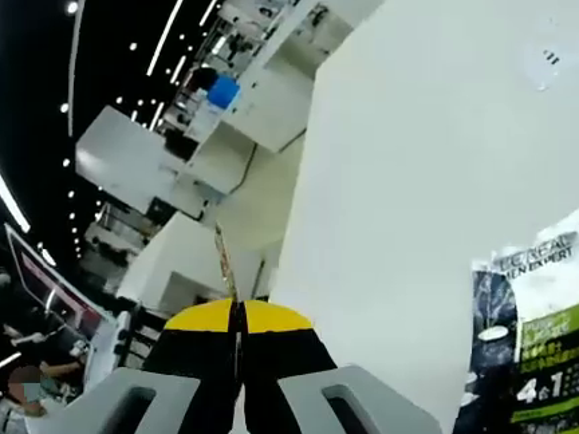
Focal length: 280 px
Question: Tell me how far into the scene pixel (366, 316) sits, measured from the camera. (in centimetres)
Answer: roughly 27.9 cm

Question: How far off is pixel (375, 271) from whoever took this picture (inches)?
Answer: roughly 11.8 in

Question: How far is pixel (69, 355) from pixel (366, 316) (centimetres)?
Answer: roughly 225.5 cm

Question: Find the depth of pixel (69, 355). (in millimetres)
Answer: roughly 1455 mm

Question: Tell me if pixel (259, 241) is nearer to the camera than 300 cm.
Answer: yes

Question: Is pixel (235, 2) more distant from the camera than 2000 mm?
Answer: yes

